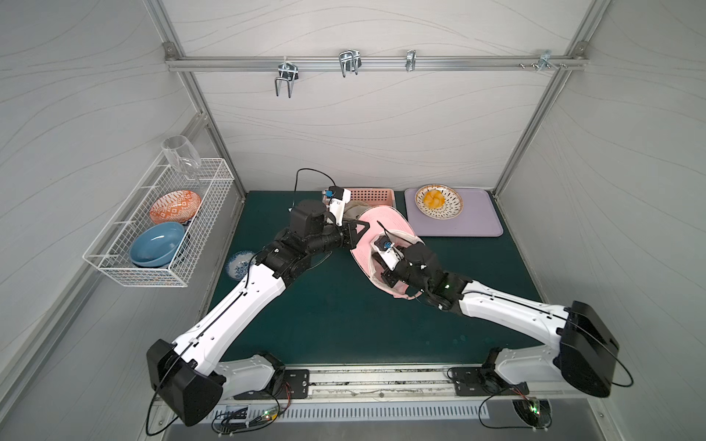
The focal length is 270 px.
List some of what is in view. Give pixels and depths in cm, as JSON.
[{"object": "yellow bread roll", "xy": [434, 199], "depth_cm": 116.7}, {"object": "orange patterned bowl", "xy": [186, 203], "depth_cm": 73.2}, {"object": "lilac plastic tray", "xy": [479, 216], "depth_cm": 113.5}, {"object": "aluminium base rail", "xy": [335, 385], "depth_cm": 76.0}, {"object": "white speckled plate", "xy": [452, 207], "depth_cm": 116.4}, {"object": "clear drinking glass", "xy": [190, 162], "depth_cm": 69.8}]
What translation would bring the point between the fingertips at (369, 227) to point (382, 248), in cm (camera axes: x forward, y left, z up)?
-4.1, -3.1, -4.9
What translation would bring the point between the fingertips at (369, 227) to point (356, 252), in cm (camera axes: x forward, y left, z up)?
-2.6, 3.5, -6.2
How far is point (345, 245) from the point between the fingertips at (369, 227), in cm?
10.1
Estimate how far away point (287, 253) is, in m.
0.516
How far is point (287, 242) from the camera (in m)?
0.554
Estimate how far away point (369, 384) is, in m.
0.761
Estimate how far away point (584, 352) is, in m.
0.414
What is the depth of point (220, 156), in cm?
106.8
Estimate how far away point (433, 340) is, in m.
0.828
